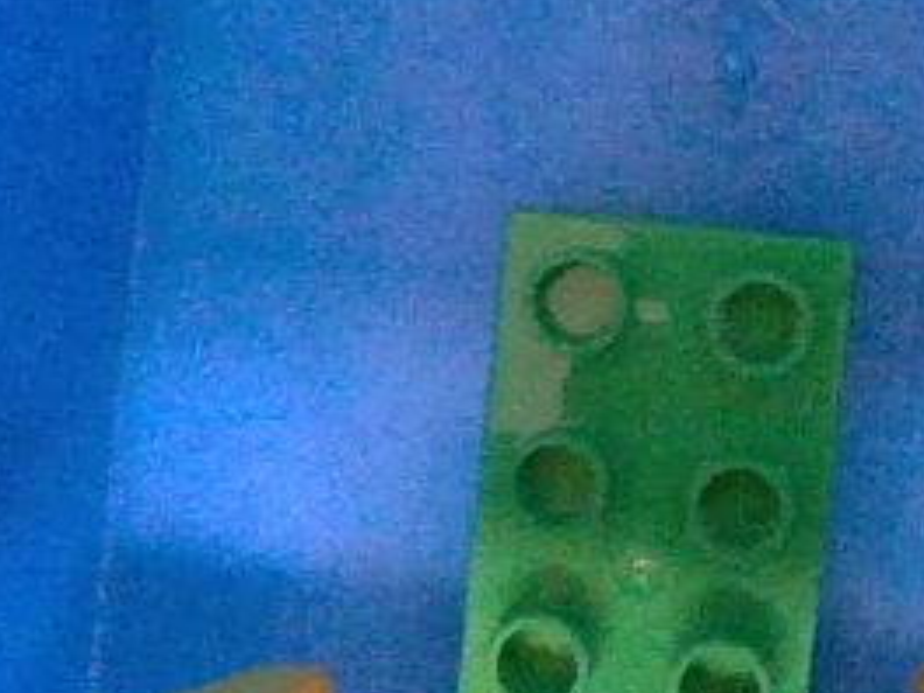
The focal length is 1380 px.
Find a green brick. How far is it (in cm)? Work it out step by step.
Location: (670, 355)
Endpoints: (475, 554), (816, 592)
Apparent size = √((816 - 475)² + (592 - 554)²) = 343 px
Real size ≈ 3.0 cm
Distance from the camera = focal length · real size / apparent size = 1380 · 3.0 / 343 = 12.1 cm
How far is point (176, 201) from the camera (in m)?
0.147
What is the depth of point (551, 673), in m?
0.122
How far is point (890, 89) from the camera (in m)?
0.138
